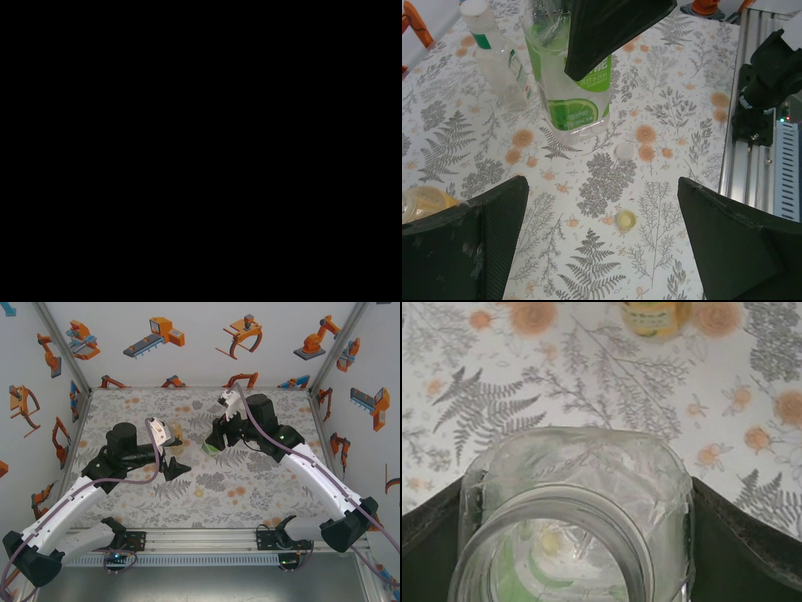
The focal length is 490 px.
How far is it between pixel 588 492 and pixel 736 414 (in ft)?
1.083

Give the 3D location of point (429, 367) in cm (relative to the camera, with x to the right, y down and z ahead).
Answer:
(-17.4, -8.6, 48.4)

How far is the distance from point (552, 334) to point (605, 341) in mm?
53

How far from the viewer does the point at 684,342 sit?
0.437m

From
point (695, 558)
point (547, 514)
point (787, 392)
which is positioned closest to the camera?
point (547, 514)

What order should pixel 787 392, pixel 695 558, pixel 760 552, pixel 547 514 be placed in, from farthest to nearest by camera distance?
pixel 787 392 → pixel 695 558 → pixel 547 514 → pixel 760 552

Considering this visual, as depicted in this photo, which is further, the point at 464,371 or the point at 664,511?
the point at 464,371

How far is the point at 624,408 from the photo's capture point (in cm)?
43.8

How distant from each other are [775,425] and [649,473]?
318 millimetres

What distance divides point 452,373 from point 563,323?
12.1 centimetres

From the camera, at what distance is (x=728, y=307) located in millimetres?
434

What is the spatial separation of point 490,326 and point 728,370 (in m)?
0.233

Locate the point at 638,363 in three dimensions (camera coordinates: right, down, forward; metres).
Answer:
(0.033, -0.080, 0.442)

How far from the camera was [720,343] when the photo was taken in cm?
43.0

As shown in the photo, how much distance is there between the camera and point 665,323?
39.8 centimetres

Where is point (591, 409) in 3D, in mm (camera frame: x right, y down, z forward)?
(-9, -39, 444)

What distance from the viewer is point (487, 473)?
12.7 centimetres

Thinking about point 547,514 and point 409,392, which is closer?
point 547,514

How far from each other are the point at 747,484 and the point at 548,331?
230 millimetres

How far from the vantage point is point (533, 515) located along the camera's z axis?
11.0cm

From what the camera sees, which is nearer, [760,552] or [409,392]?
[760,552]

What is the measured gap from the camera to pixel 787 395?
1.353ft

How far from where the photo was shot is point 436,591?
0.338ft
